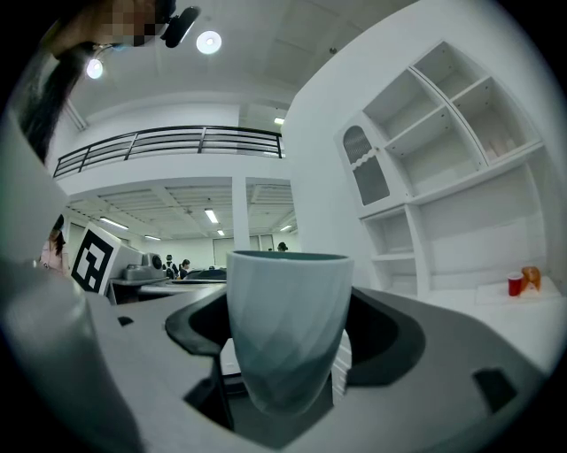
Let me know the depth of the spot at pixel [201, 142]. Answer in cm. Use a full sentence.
From the lens, the spot at pixel [201, 142] is about 200.3 cm away.

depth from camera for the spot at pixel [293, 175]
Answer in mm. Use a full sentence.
The distance from the camera to the spot at pixel [293, 175] is 2167 mm.

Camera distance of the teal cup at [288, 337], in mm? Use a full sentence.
Seen from the camera, the teal cup at [288, 337] lies at a depth of 52 mm.

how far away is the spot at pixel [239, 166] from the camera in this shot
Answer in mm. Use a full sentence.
The spot at pixel [239, 166] lies at roughly 2002 mm from the camera.

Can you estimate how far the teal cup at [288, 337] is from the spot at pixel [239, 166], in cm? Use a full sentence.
The estimated distance from the teal cup at [288, 337] to the spot at pixel [239, 166] is 231.4 cm.

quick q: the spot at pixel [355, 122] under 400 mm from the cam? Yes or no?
No.

